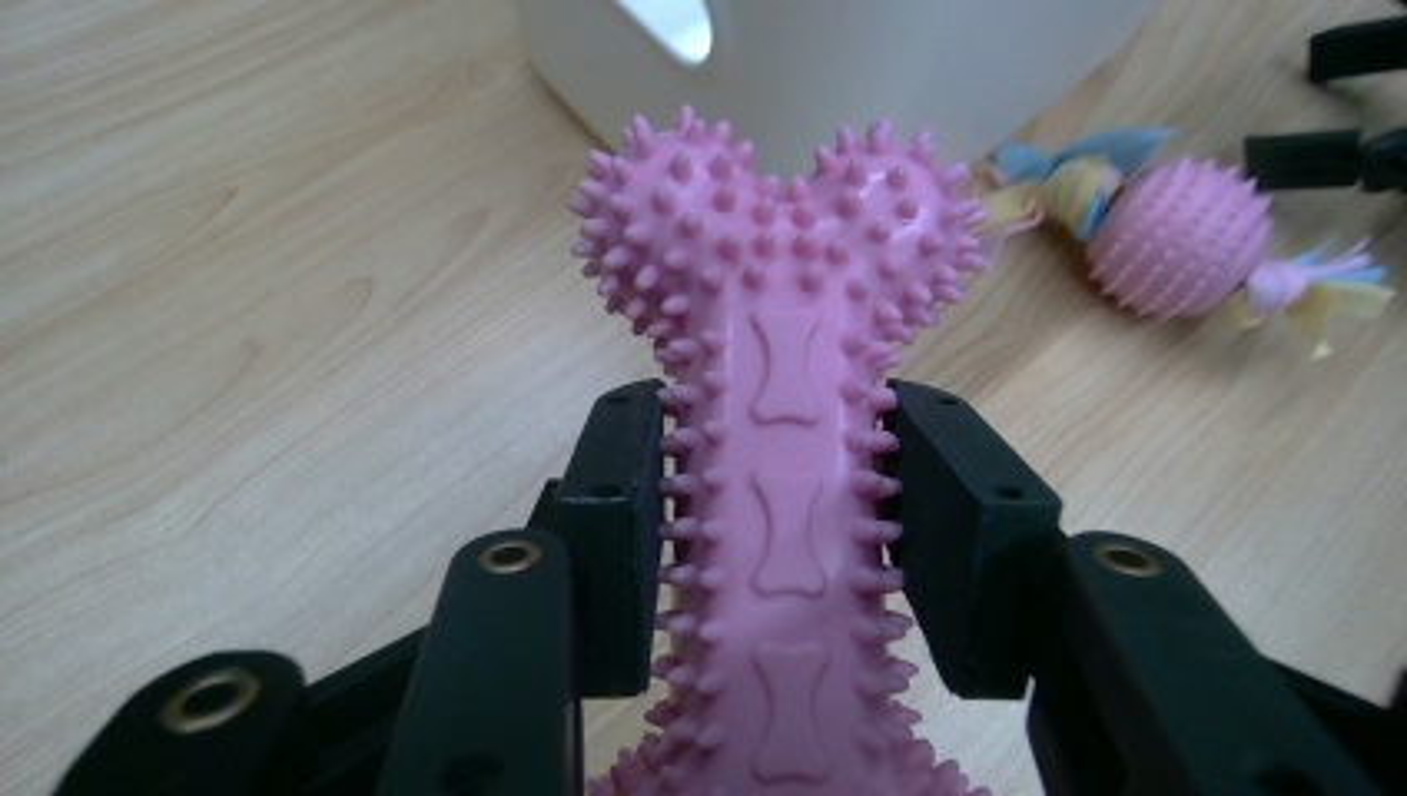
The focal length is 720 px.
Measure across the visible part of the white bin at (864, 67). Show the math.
Real span ≈ 21.8 cm
Edge pixels: (549, 87), (1070, 87)
Span in the image = 1070 - 549 = 521 px
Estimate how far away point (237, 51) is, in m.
0.29
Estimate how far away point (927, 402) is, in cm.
9.2
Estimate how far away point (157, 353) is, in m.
0.24
